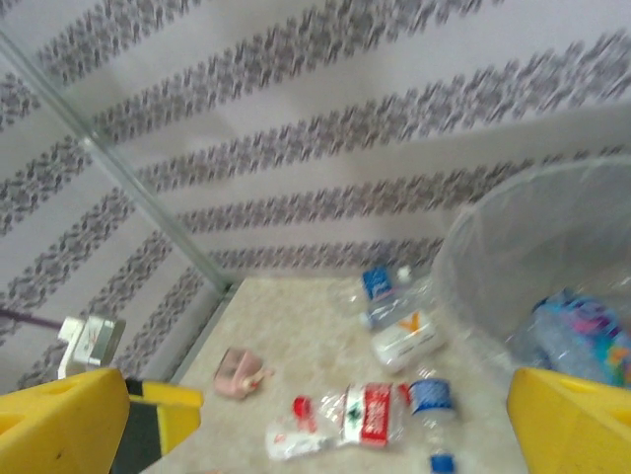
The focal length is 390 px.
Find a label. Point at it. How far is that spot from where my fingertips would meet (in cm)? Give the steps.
Where the fingertips would meet: pixel (318, 387), depth ≈ 9.3 cm
Label: pixel (367, 409), depth ≈ 55.4 cm
Ahead = object depth - fingertip depth = 55.4 - 9.3 = 46.1 cm
Right of the fingertips ≈ 7.3 cm
Down from the fingertips ≈ 20.5 cm
Total distance = √(ahead² + right² + down²) = √(46.1² + 7.3² + 20.5²) = 51.0 cm
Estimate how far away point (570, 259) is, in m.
0.457
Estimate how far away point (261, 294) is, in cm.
95.7
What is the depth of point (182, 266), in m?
1.000
